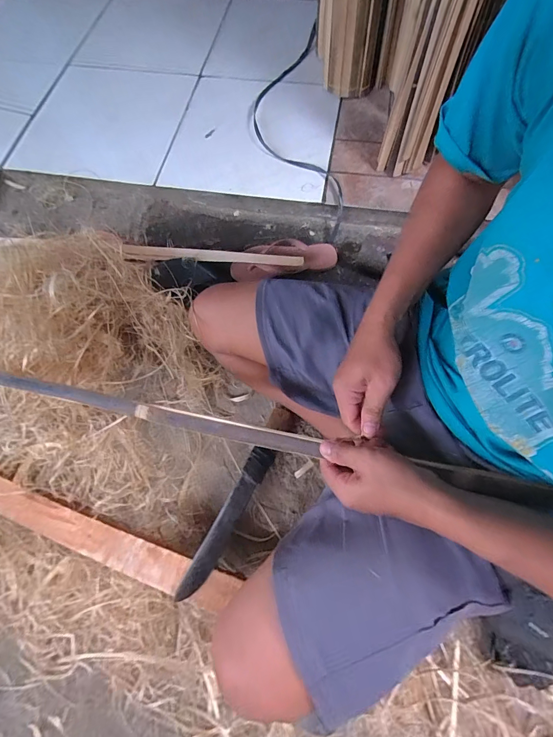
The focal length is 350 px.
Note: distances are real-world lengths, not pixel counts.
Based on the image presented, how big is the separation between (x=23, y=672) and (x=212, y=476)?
0.378 metres

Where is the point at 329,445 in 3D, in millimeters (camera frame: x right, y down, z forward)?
(63, 84, 416)

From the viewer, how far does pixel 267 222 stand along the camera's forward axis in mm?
807

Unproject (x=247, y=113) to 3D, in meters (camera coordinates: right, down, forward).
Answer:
(-0.077, -0.694, 0.868)

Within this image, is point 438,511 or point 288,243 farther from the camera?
point 288,243

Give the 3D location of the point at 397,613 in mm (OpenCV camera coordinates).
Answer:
(122, 236, 377)

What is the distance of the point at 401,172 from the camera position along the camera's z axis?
2.383ft

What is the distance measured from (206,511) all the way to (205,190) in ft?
2.228

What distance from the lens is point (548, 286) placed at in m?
0.251

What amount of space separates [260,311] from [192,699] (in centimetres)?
57.9

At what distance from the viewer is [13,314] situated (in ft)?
1.986

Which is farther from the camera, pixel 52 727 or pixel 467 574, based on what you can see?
pixel 52 727

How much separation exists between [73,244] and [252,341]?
0.415 metres

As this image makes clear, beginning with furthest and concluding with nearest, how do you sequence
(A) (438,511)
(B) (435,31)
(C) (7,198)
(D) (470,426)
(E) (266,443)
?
(C) (7,198), (B) (435,31), (E) (266,443), (D) (470,426), (A) (438,511)

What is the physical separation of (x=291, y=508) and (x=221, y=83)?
109.8 cm

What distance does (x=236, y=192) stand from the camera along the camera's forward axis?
777 millimetres

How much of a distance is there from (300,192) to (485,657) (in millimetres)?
886

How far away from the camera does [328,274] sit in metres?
0.750

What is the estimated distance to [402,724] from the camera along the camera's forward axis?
544 mm

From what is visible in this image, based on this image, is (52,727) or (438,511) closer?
(438,511)

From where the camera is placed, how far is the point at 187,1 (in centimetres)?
105.8

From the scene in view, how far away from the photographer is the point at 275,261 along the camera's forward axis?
0.724 metres

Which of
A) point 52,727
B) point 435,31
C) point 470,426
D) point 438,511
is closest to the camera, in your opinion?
point 438,511
